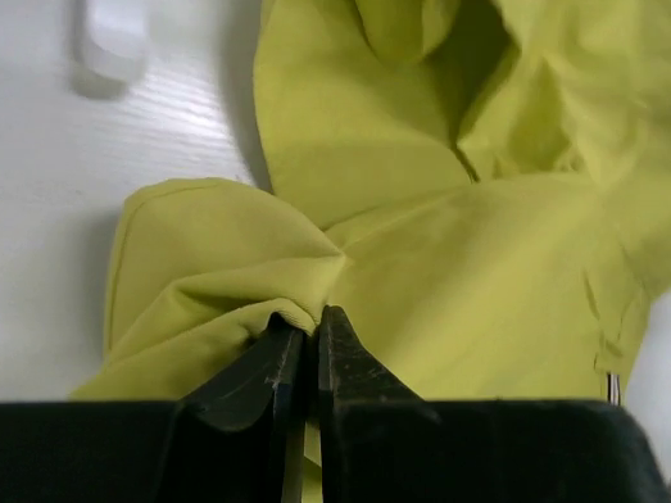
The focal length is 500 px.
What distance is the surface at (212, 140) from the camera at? It's roughly 29.8 centimetres from the lens.
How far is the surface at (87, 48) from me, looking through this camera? About 25.2 centimetres.
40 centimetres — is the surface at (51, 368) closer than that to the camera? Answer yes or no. yes
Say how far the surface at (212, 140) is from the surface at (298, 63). It's about 7.8 centimetres.
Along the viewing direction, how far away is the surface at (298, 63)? Maybe 32.3 centimetres.
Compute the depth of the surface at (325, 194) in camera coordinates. Around 32.9 centimetres.
